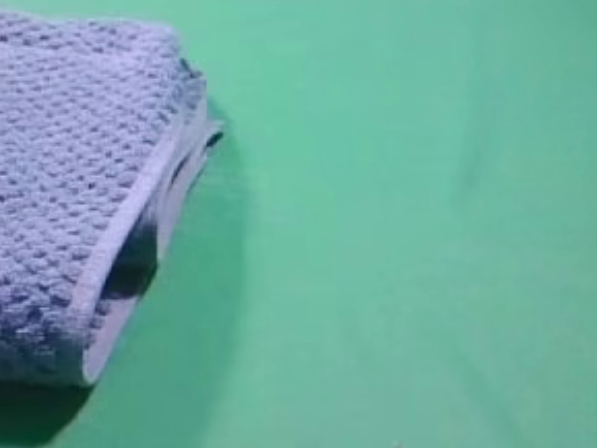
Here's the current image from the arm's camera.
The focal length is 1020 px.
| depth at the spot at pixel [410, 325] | 35.4 centimetres. |
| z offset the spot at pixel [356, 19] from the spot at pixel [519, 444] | 23.3 centimetres. |
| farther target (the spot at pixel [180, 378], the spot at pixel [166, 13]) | The spot at pixel [166, 13]. |
